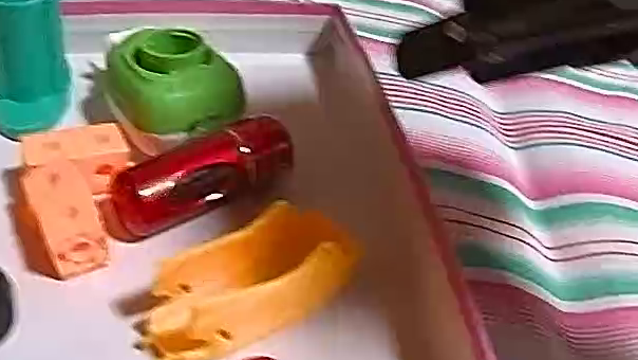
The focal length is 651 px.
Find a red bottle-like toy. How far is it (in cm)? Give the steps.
Pixel: (202, 176)
Endpoints: (187, 141), (212, 209)
Apparent size = √((212 - 187)² + (209 - 141)²) = 72 px
True size ≈ 2.6 cm
Distance from the camera = focal length · true size / apparent size = 651 · 2.6 / 72 = 23.5 cm
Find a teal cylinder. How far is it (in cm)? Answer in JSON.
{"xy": [27, 55], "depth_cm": 27.3}
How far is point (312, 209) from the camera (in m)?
0.25
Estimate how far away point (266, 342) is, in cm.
20.3
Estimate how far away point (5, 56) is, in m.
0.27
